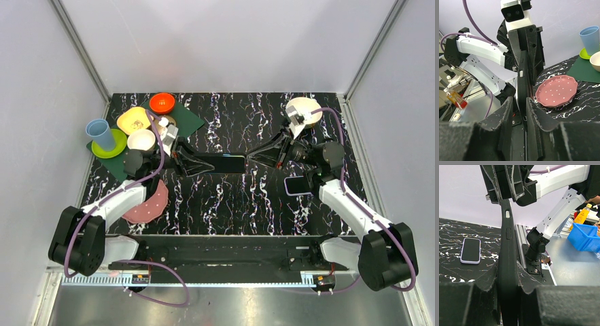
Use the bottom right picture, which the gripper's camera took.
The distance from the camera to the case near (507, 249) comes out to 10 cm.
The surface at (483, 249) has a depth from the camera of 59 cm.
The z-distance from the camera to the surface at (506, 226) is 12 cm.
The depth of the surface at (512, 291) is 8 cm.
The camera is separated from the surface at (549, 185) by 38 cm.
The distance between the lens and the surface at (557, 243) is 82 cm.
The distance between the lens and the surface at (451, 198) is 69 cm.
